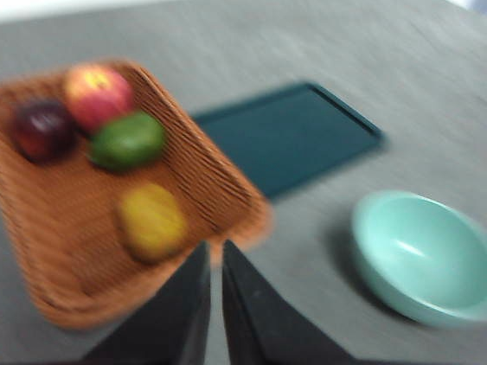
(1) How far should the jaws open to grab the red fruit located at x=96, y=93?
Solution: 7cm
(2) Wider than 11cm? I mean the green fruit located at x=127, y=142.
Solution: no
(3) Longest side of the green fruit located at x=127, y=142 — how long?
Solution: 8cm
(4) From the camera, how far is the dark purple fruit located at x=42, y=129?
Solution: 39cm
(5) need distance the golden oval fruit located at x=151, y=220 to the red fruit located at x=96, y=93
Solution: 16cm
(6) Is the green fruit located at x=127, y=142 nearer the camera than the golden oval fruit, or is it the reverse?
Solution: the golden oval fruit
